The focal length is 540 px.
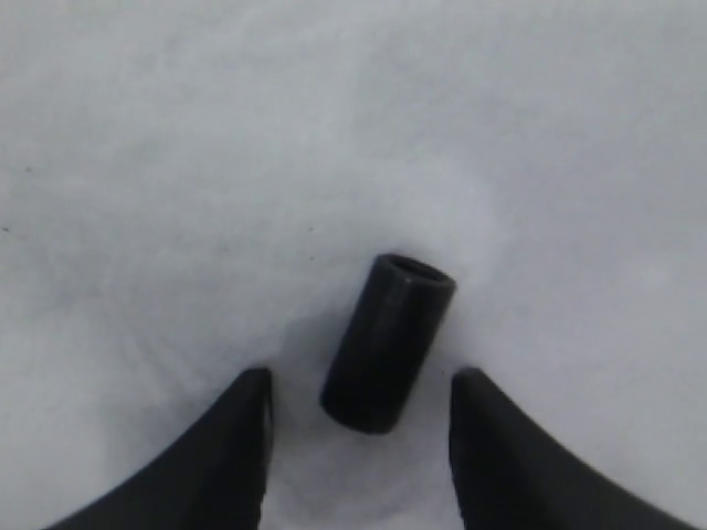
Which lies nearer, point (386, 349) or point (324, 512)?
point (386, 349)

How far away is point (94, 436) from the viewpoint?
0.131 meters

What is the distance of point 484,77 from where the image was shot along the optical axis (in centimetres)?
11.8

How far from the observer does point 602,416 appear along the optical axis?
0.152 m

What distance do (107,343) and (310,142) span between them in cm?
6.5

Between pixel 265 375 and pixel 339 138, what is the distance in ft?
0.173

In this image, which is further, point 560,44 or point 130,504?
point 560,44

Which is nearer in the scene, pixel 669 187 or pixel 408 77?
pixel 408 77

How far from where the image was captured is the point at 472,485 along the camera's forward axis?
100mm

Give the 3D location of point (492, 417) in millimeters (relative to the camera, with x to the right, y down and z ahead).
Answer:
(22, 30, 93)

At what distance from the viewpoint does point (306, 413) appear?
0.451 feet

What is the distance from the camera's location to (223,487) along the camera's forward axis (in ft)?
0.268

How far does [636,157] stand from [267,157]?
0.286 ft

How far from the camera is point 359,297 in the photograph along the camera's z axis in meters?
0.121

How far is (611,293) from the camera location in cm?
14.0

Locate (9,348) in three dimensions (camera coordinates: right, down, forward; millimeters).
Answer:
(-77, 23, 120)

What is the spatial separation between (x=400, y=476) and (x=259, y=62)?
10.9cm

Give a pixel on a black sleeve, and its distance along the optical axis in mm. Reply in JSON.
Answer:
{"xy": [390, 343], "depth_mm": 113}
